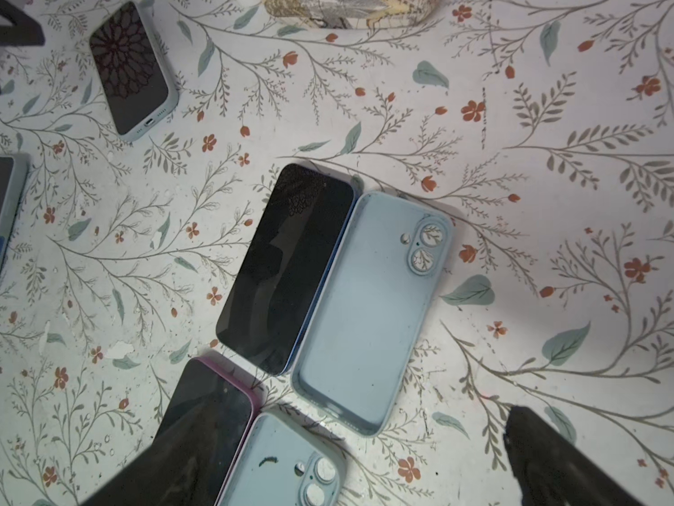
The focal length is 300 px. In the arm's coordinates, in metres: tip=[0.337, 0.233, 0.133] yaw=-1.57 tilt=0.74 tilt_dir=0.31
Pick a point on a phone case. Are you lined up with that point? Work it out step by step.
Phone case: at (386, 270)
Spot straight below the gripper: (410, 375)
Offset right in the picture ≈ -0.015 m
Offset up in the picture ≈ 0.069 m
Picture right, in the arm's axes = (cos(yaw), sin(yaw)) = (cos(-1.57), sin(-1.57)) = (0.001, -1.000)
Picture up, in the arm's axes = (-sin(yaw), cos(yaw)) = (1.000, 0.001)
Move = offset right × picture right + offset up × picture up = -0.015 × (0.001, -1.000) + 0.069 × (1.000, 0.001) = (0.069, 0.015) m
Target = tip + move = (0.337, 0.233) + (0.069, 0.015) = (0.406, 0.248) m
Length of the move = √(0.069² + 0.015²) = 0.071 m
Lined up (within 0.02 m)? 0.071 ≥ 0.02, so no
